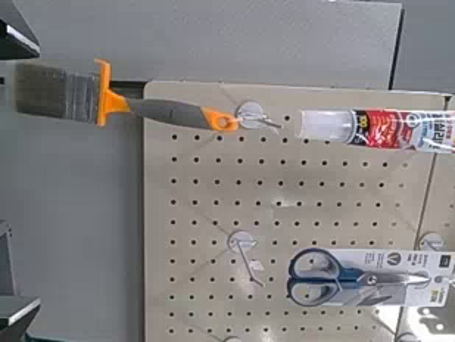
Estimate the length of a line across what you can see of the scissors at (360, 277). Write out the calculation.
Real span ≈ 17.3 cm
Opposite edges: (290, 277), (429, 277)
Apparent span = 429 - 290 = 139 px
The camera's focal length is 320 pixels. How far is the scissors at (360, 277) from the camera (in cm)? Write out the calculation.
Depth = focal length * real span / apparent span = 320 * 17.3 / 139 = 39.8 cm
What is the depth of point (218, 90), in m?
0.40
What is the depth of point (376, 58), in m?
0.42
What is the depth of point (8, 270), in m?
0.29
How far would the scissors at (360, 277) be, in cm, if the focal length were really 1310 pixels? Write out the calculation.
Depth = focal length * real span / apparent span = 1310 * 17.3 / 139 = 163.0 cm
